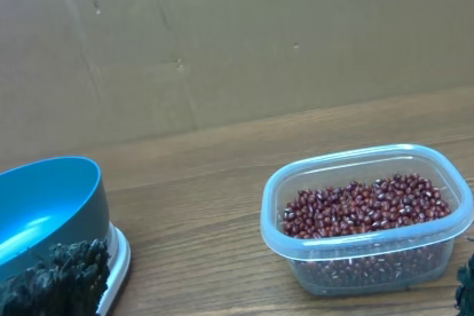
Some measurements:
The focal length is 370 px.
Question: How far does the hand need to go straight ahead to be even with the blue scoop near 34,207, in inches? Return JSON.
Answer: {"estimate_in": 9.4}

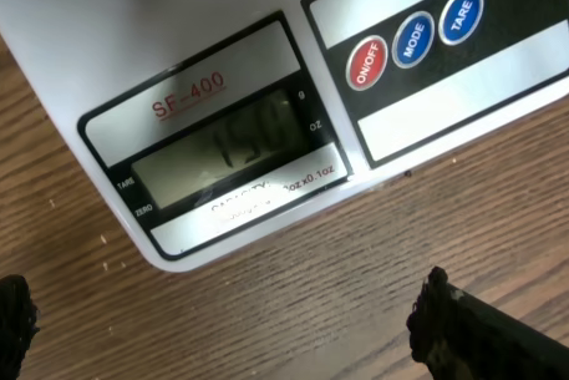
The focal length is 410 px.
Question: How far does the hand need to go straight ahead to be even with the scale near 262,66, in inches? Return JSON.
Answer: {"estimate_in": 1.7}

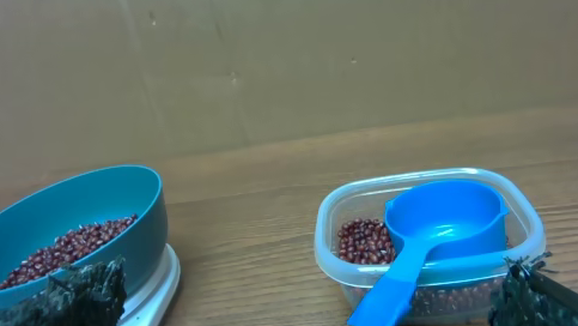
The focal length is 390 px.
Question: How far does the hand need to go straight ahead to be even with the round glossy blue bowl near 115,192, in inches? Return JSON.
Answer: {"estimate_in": 10.6}

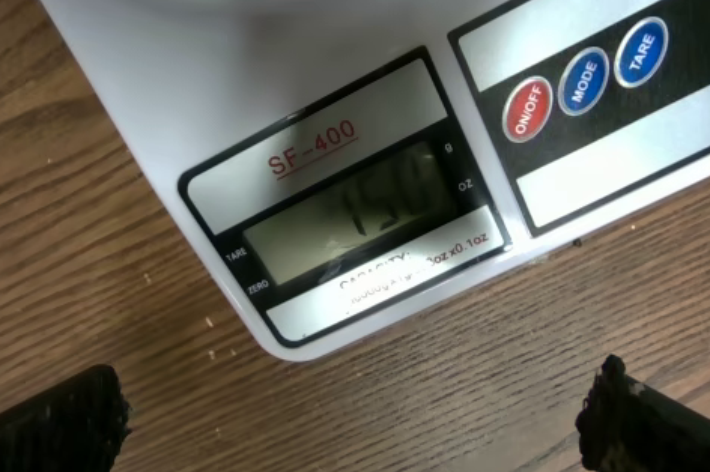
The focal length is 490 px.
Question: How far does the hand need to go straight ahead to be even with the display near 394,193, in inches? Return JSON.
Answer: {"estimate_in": 1.7}

